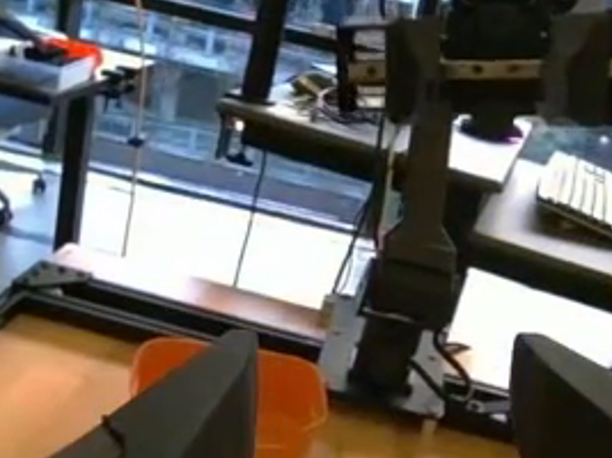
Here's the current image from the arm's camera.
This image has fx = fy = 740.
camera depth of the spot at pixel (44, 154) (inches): 136.8
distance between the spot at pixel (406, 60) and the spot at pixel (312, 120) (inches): 29.6
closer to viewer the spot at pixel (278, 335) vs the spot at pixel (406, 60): spot at pixel (406, 60)
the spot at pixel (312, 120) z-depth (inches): 46.1
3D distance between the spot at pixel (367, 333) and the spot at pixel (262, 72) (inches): 24.6
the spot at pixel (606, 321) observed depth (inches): 42.3
